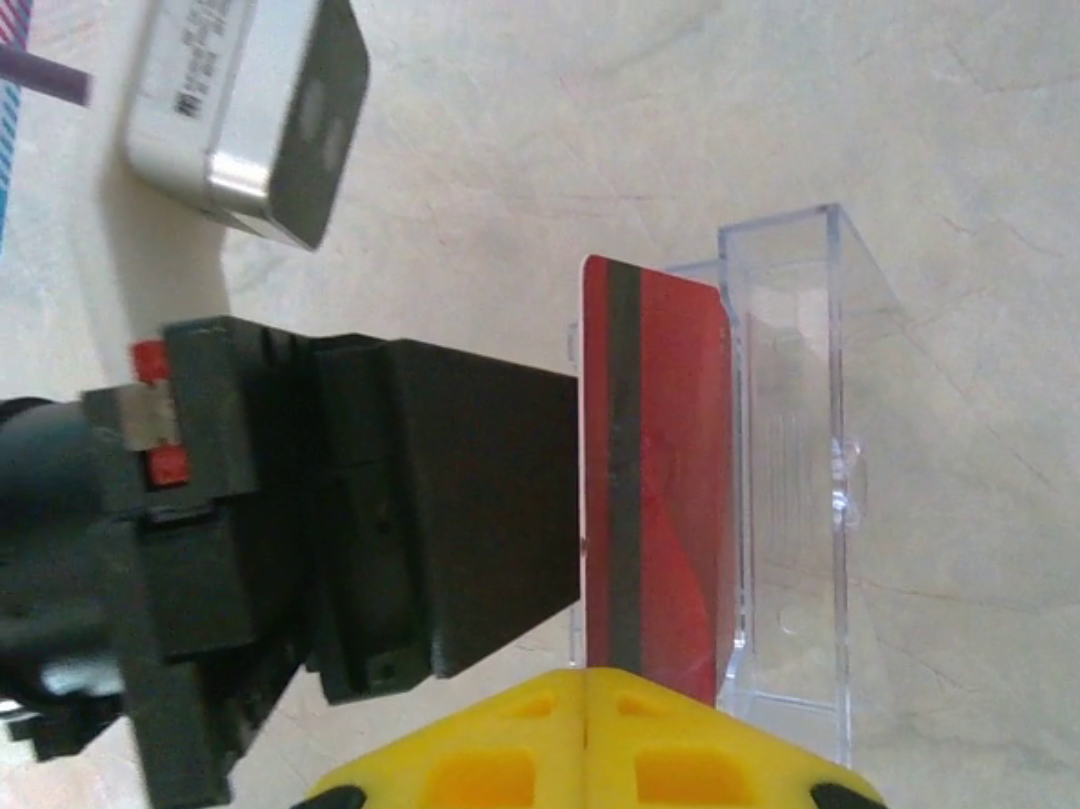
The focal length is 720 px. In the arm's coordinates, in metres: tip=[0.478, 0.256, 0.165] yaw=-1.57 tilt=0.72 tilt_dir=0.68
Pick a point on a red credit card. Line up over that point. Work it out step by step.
Red credit card: at (673, 504)
Going straight down, the gripper lands at: (659, 667)
Error right in the picture ≈ 0.003 m
Error up in the picture ≈ 0.026 m
Picture right, in the arm's axes = (cos(yaw), sin(yaw)) = (cos(-1.57), sin(-1.57)) = (0.001, -1.000)
Picture up, in the arm's axes = (-sin(yaw), cos(yaw)) = (1.000, 0.001)
Move = error right · picture right + error up · picture up = 0.003 · (0.001, -1.000) + 0.026 · (1.000, 0.001) = (0.026, -0.003) m
Goal = tip + move = (0.478, 0.256) + (0.026, -0.003) = (0.504, 0.253) m
Length of the move = √(0.026² + (-0.003)²) = 0.026 m
Lined up before moving (within 0.02 m)? 0.026 ≥ 0.02, so no
